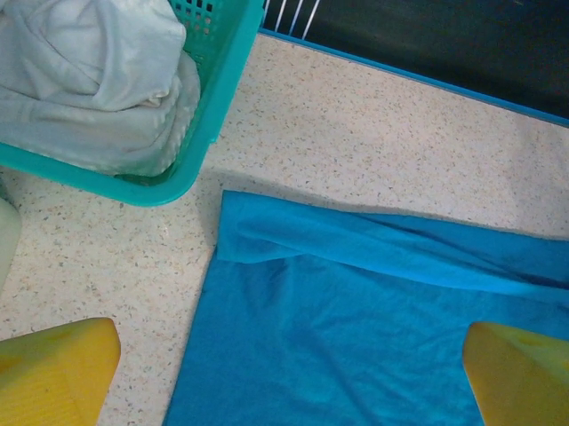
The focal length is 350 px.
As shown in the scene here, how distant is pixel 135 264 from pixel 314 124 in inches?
9.57

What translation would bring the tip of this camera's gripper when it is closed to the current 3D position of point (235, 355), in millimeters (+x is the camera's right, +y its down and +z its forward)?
(-45, 92, 211)

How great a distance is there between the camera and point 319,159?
15.33 inches

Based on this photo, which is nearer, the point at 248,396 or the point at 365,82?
the point at 248,396

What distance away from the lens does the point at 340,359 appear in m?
0.326

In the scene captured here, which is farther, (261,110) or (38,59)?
(261,110)

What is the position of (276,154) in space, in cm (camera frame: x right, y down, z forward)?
(-0.9, -6.3, 37.7)

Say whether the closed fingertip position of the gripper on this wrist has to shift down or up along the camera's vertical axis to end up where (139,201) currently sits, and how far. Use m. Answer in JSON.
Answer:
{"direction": "up", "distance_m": 0.042}

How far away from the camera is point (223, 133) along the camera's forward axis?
369 mm

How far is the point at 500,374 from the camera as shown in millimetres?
78

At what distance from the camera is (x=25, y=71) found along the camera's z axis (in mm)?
301

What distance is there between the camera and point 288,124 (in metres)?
0.392

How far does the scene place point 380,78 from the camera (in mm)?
450

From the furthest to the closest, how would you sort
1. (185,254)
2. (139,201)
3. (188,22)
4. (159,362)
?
(188,22), (185,254), (159,362), (139,201)

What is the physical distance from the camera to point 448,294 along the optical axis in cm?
37.6

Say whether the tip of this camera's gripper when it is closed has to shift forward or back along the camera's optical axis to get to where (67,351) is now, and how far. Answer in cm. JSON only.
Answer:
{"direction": "back", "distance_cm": 1.9}

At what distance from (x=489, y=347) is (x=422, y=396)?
0.305 metres

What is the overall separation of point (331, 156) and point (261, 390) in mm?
249

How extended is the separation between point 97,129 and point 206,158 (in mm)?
103

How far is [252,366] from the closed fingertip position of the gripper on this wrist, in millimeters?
237

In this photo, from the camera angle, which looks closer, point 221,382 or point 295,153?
point 221,382

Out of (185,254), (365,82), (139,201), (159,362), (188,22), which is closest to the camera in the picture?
(139,201)

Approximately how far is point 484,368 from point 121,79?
0.316m

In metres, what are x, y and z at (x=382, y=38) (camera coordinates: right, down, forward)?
(0.126, -0.223, 0.440)

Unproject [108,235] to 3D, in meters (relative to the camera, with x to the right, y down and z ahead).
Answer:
(-0.158, 0.021, 0.309)

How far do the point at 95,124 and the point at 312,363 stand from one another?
0.283 metres

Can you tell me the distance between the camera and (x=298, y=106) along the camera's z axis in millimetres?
404
